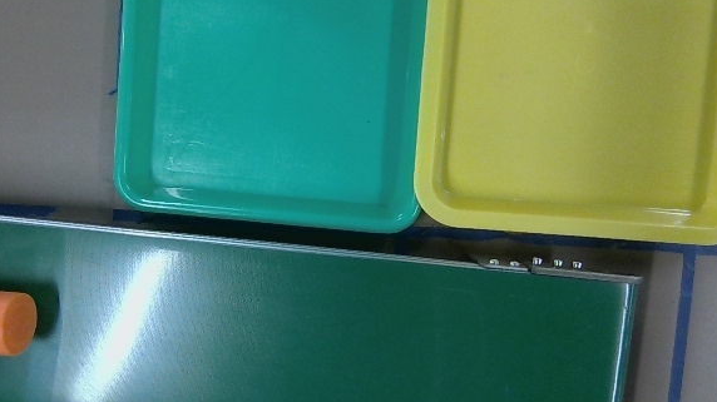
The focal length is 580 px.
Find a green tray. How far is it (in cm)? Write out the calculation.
Position in the image: (273, 28)
Opposite edges: (121, 58), (421, 73)
Apparent span = √((421 - 121)² + (73 - 58)²) = 300 px
True span ≈ 24.2 cm
Distance = focal length · true span / apparent span = 580 · 24.2 / 300 = 46.8 cm
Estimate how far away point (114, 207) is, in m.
0.504
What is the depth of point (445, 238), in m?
0.489
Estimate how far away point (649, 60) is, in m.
0.465
